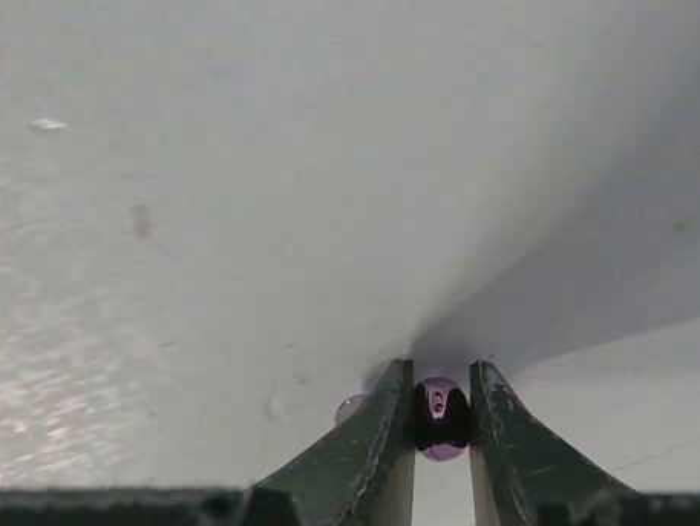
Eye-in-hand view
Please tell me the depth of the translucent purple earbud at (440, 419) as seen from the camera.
It's roughly 14.1 cm from the lens.
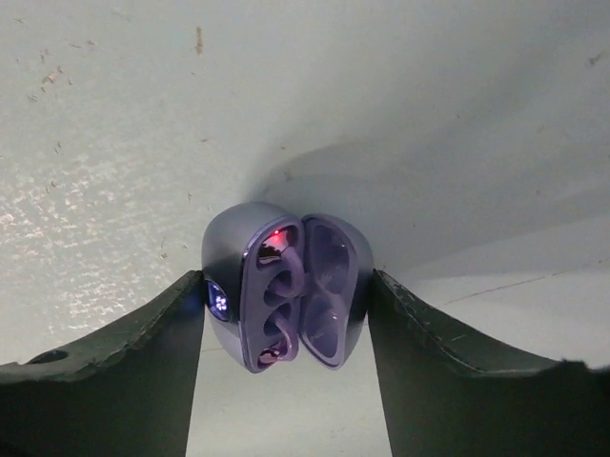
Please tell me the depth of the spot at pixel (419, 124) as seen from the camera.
It's roughly 12.3 cm from the lens.
